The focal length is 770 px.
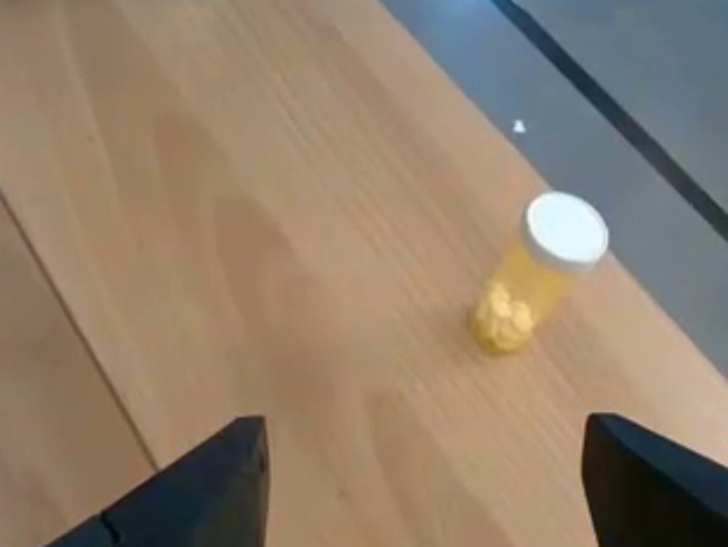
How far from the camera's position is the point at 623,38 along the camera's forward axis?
7.115 feet

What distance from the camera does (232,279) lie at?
0.272m

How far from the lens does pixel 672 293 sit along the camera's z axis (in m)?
1.677

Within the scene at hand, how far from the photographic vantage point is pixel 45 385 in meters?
0.387

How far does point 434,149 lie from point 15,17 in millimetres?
184

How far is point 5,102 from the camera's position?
0.295 meters

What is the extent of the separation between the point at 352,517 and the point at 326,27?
0.766 feet

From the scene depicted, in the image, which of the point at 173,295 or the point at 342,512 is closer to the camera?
the point at 342,512

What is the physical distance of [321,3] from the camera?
1.231 ft

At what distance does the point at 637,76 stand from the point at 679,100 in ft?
0.425

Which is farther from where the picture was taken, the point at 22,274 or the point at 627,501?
the point at 22,274

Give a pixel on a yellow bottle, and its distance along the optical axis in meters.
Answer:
(533, 267), 0.238 meters

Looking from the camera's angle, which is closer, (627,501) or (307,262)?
(627,501)

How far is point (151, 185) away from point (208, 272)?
44 millimetres

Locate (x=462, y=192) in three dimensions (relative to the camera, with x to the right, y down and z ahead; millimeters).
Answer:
(42, -34, 326)

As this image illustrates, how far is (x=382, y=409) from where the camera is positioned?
0.841ft

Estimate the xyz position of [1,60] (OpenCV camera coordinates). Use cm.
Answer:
(-14.5, -8.5, 30.7)

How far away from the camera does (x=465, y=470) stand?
0.818ft
